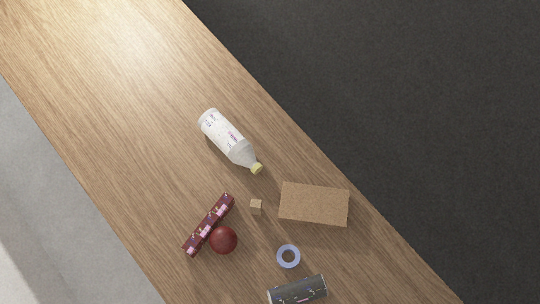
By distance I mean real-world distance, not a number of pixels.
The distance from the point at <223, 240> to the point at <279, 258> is 14.0 cm.
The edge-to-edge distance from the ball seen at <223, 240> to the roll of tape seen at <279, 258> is 9.6 cm.
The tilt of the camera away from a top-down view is 22 degrees.
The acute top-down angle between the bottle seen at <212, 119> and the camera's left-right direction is 47 degrees.
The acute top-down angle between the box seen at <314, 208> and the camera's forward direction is 82 degrees.
